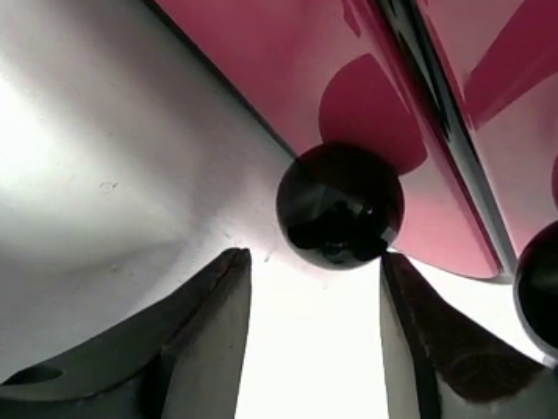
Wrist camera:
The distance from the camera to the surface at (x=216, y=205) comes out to 166 millimetres.
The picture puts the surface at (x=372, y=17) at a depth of 93 millimetres.
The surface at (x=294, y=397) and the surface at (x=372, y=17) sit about 173 millimetres from each other.
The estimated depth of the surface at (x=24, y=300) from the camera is 127 millimetres.
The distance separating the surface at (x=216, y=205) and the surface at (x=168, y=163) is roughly 23 millimetres.
